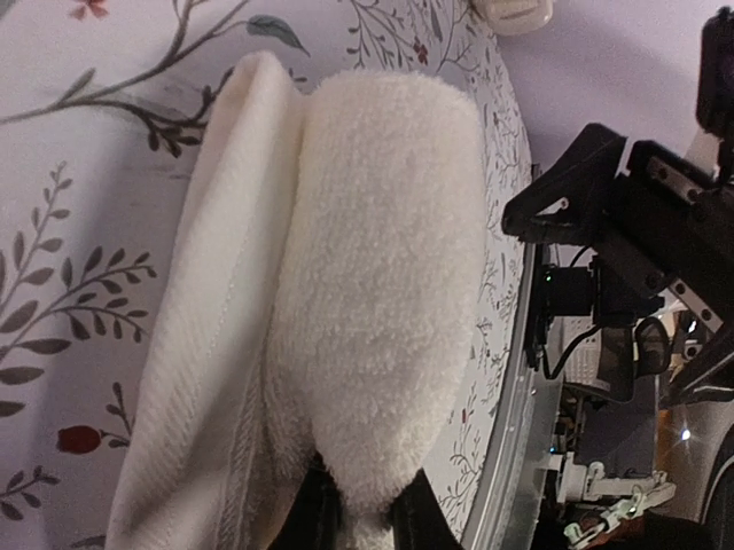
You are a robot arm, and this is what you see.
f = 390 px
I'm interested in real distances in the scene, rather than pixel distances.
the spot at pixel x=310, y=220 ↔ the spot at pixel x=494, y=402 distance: 275 mm
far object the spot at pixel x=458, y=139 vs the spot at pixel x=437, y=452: the spot at pixel x=437, y=452
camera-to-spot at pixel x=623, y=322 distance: 372 mm
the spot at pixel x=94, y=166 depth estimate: 64 mm
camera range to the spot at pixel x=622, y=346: 1495 mm
